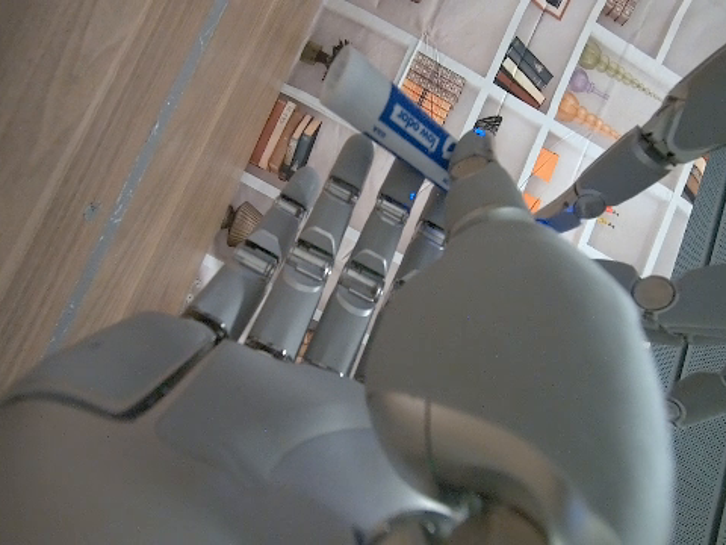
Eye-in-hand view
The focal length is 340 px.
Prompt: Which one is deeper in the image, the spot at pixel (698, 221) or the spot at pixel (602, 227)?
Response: the spot at pixel (698, 221)

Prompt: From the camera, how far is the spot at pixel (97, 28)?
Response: about 21.3 cm

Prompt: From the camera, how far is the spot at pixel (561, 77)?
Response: about 69.9 cm

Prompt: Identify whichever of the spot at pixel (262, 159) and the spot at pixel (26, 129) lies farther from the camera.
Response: the spot at pixel (262, 159)

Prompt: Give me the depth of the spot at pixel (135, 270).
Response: about 36.1 cm

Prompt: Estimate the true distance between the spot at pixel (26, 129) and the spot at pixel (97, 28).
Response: about 7.6 cm

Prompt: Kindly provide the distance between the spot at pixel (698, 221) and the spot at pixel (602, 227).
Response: about 109.6 cm

